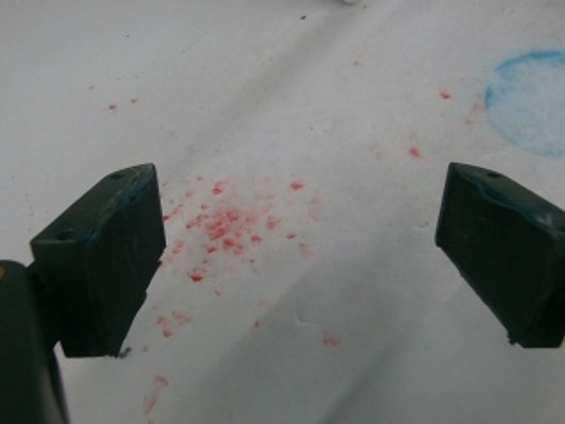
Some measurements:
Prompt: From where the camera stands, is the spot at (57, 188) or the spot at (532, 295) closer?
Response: The nearer one is the spot at (532, 295).

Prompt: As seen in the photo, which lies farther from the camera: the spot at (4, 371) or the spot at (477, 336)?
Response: The spot at (477, 336) is more distant.

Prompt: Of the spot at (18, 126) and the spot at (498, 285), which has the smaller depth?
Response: The spot at (498, 285) is closer.

